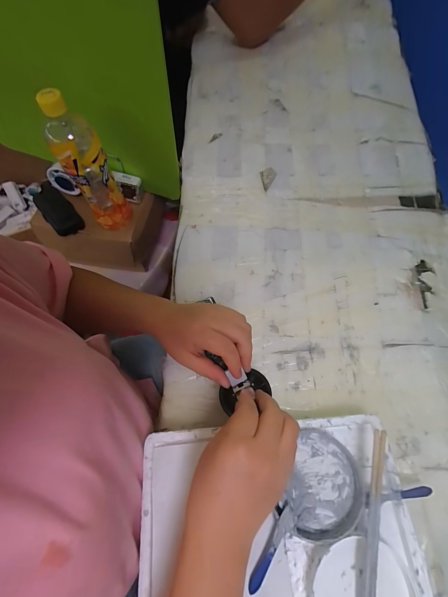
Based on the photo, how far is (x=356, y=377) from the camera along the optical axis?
364mm

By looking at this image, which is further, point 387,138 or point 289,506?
point 387,138

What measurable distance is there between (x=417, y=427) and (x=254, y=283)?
27.4 centimetres

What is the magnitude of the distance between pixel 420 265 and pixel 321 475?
340 mm

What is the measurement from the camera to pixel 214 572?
193 mm

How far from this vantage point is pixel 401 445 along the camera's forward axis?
0.323 meters

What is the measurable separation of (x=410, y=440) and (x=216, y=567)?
0.872 feet

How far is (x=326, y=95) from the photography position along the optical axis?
21.23 inches

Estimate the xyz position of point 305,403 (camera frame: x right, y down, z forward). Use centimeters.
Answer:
(10.6, 13.7, 35.1)

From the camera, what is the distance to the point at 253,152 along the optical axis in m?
0.497

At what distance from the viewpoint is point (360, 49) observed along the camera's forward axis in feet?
1.961

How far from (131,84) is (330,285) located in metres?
0.346

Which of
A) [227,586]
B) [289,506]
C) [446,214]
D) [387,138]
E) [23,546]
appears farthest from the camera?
[387,138]

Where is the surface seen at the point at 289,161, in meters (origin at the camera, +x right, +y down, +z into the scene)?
(0.118, -0.247, 0.485)

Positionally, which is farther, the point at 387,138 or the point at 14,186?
the point at 14,186

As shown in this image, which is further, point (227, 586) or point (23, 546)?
point (227, 586)

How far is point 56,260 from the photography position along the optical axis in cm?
35.6

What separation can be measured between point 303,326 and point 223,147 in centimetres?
35.6

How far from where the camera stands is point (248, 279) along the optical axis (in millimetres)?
410

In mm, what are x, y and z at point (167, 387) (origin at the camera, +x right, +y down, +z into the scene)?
(-77, 122, 368)

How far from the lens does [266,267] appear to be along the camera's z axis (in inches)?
16.33

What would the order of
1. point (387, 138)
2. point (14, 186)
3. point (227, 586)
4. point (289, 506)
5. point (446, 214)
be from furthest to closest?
1. point (14, 186)
2. point (387, 138)
3. point (446, 214)
4. point (289, 506)
5. point (227, 586)

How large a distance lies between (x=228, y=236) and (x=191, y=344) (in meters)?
0.212
